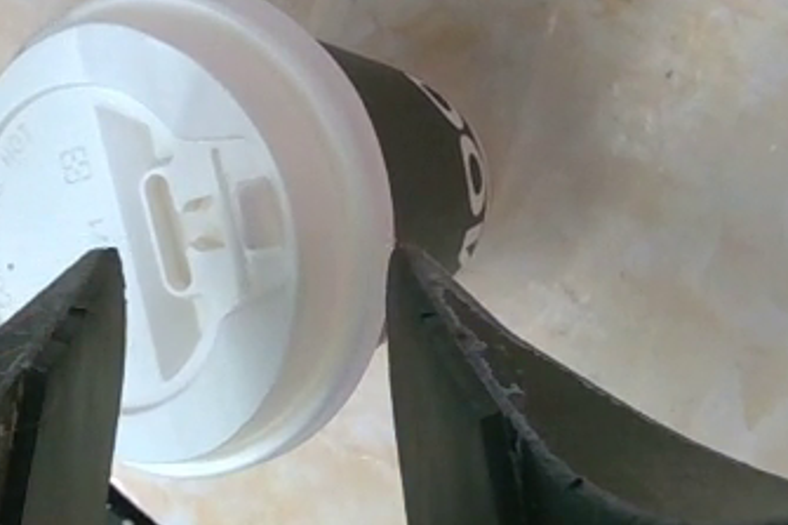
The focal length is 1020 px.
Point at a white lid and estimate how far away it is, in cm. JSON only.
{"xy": [175, 144], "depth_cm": 16.7}
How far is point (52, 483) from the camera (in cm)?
9.4
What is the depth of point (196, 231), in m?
0.168
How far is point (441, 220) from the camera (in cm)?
24.6
